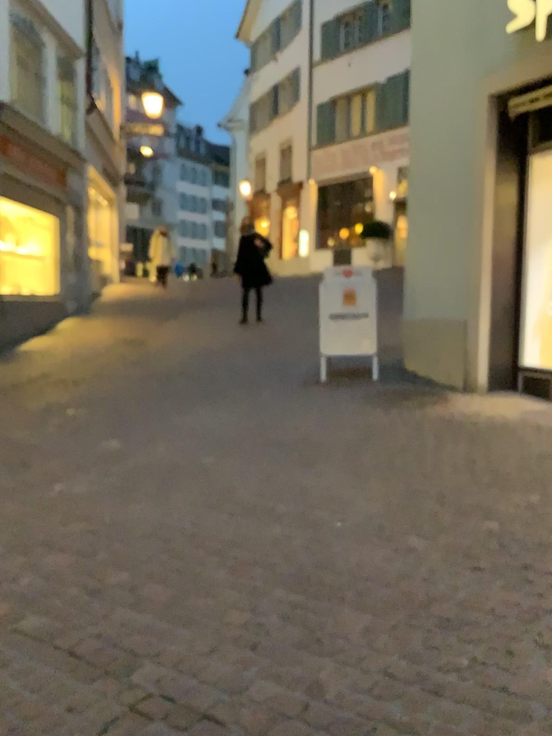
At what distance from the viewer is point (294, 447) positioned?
4.66 metres

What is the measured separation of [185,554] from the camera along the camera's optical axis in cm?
321

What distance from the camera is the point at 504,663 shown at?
2225 mm

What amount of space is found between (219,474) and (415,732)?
2439mm

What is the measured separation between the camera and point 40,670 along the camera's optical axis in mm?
2383

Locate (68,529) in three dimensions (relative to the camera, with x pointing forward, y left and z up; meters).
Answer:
(3.59, 0.99, -0.78)

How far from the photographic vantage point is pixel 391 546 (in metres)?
3.12

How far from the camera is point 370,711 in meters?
2.04

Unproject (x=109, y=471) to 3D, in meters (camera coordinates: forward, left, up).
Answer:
(4.44, 0.99, -0.62)

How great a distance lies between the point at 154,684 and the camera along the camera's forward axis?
225 centimetres

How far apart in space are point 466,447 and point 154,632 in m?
2.57

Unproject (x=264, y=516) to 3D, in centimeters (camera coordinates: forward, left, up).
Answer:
(359, 6, -71)

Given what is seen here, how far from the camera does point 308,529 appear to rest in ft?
11.1

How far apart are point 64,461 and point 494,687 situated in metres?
3.22

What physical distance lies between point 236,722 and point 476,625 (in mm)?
878

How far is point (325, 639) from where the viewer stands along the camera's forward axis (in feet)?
7.97
